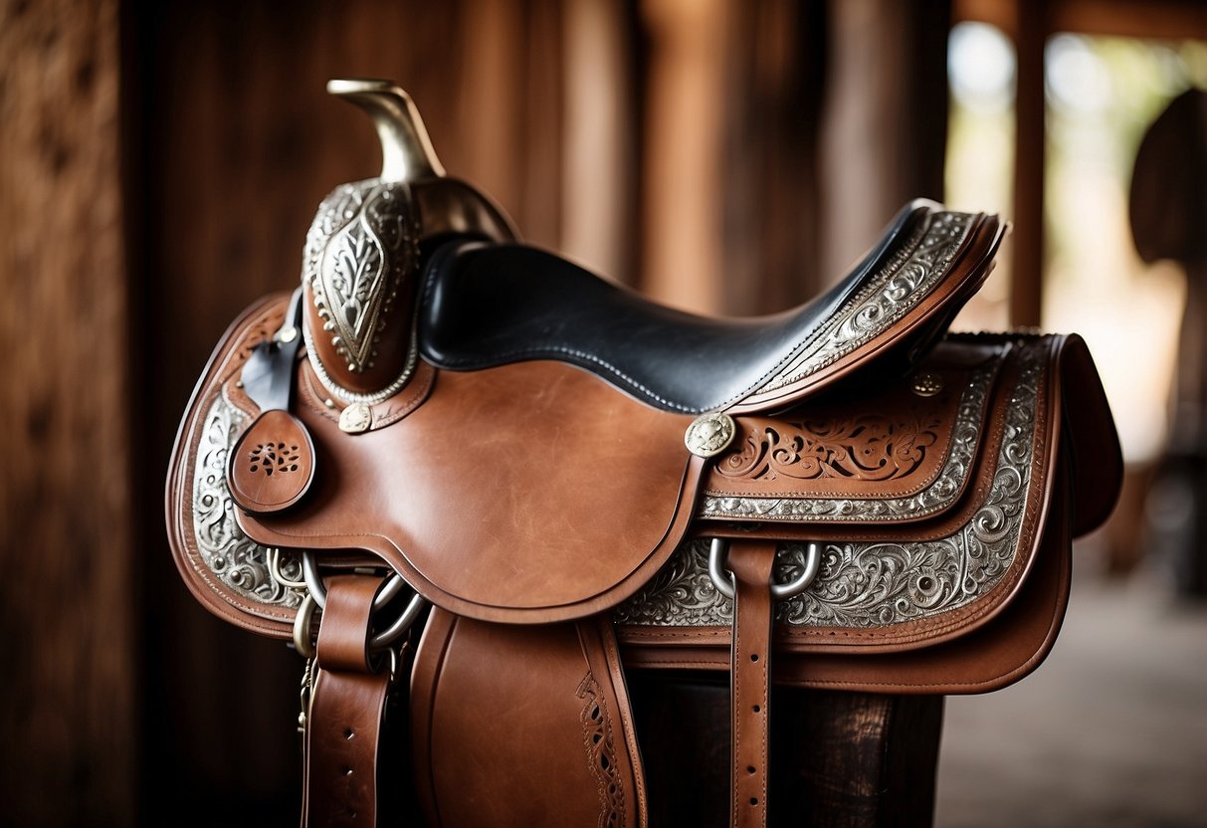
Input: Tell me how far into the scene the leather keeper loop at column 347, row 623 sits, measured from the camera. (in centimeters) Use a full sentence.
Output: The estimated depth of the leather keeper loop at column 347, row 623 from the camera is 94.3 cm.
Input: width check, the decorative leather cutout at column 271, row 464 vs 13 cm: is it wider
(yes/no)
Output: no
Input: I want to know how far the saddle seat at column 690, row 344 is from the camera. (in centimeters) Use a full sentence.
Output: From the lens, the saddle seat at column 690, row 344 is about 103.0 cm away.
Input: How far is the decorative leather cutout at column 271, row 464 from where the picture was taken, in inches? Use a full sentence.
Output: Measured from the camera, the decorative leather cutout at column 271, row 464 is 38.8 in away.
